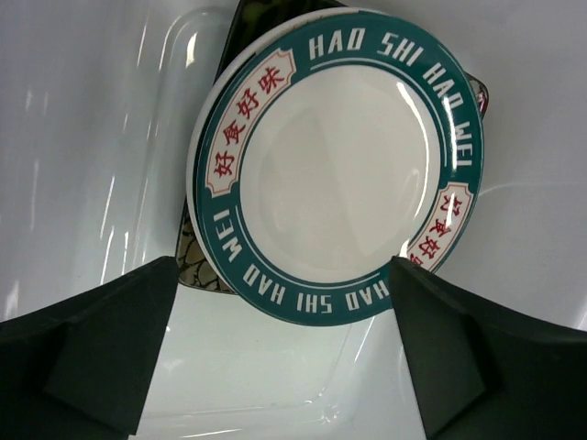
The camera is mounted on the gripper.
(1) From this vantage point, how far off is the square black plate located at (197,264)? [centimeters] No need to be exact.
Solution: 23
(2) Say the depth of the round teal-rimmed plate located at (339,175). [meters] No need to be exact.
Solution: 0.23
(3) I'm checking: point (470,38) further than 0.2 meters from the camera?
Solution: Yep
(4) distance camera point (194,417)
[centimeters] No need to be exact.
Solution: 30
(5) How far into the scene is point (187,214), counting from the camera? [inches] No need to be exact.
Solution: 9
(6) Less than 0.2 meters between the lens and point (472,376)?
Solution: Yep
